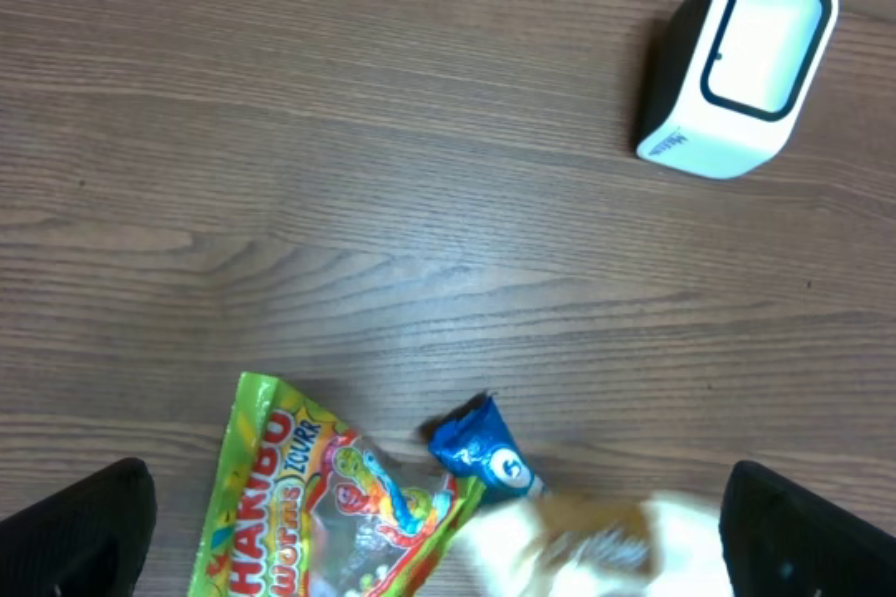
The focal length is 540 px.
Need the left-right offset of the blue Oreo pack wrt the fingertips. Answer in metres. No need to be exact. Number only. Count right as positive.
0.03
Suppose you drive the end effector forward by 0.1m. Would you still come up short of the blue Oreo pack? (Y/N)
Y.
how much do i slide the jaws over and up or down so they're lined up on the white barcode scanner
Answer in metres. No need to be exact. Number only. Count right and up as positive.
[0.20, 0.07]
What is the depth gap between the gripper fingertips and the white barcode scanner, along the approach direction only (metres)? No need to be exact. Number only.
0.31
